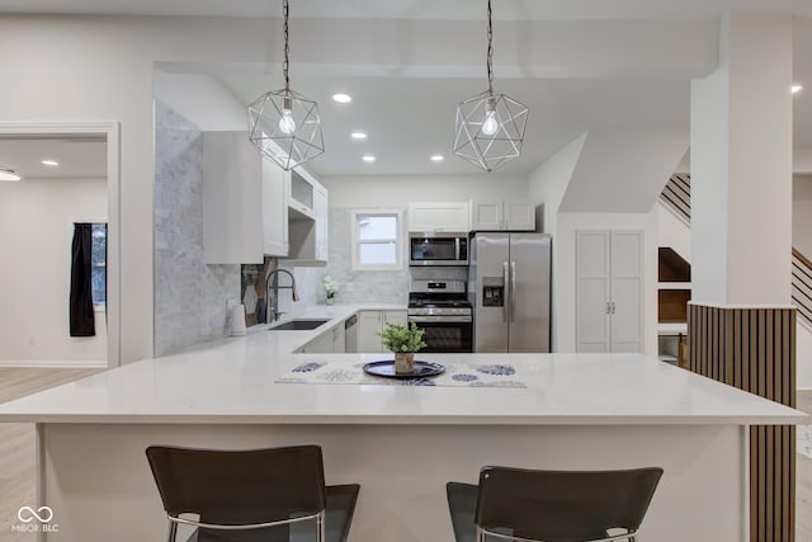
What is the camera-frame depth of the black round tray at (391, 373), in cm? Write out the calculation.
Opposite edges: (362, 369), (445, 371)
Actual size across the view ≈ 35.5 cm
Size in the image = √((445 - 362)² + (371 - 369)²) = 83 px
Focal length ≈ 430 px
Depth = focal length × actual size / size in the image = 430 × 35.5 / 83 = 183.9 cm
